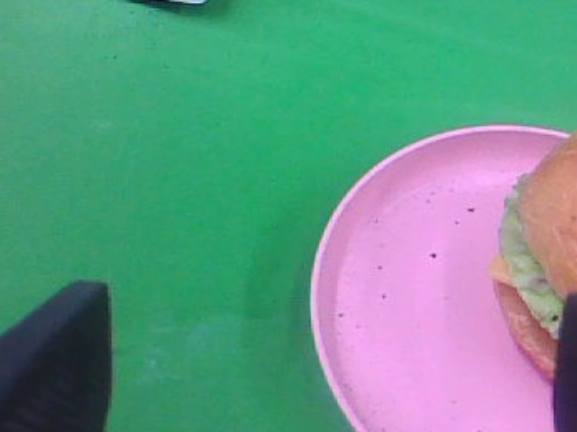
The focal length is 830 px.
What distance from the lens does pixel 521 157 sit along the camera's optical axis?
44.8cm

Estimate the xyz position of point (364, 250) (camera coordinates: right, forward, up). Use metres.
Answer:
(0.039, 0.427, -0.017)

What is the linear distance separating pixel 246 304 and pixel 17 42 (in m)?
0.24

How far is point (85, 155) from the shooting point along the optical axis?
0.47 meters

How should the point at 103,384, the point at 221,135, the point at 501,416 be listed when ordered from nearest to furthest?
the point at 103,384 → the point at 501,416 → the point at 221,135

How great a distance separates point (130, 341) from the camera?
1.347 feet

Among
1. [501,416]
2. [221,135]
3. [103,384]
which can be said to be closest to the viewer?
[103,384]

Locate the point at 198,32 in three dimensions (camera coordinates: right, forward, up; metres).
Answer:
(-0.058, 0.530, 0.118)

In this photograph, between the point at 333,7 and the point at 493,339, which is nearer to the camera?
the point at 493,339

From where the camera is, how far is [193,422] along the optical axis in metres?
0.39

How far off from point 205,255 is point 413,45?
0.648 feet

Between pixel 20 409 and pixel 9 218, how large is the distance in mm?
382

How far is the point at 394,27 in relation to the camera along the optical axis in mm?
532

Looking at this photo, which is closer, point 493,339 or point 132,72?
point 493,339

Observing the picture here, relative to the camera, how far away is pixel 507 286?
38.1 centimetres

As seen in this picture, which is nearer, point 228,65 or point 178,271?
point 178,271

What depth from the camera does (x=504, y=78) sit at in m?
0.51

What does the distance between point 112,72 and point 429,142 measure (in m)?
0.20

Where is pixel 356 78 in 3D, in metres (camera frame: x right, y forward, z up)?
(0.042, 0.506, 0.085)

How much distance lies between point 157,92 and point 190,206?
0.09 metres

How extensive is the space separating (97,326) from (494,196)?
362 millimetres

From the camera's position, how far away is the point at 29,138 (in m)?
0.48

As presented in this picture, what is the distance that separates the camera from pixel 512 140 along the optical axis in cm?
44.5
